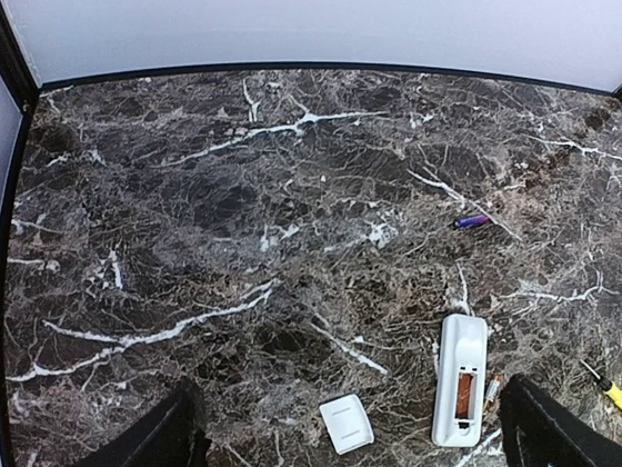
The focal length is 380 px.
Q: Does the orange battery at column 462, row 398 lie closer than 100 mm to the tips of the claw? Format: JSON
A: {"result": false}
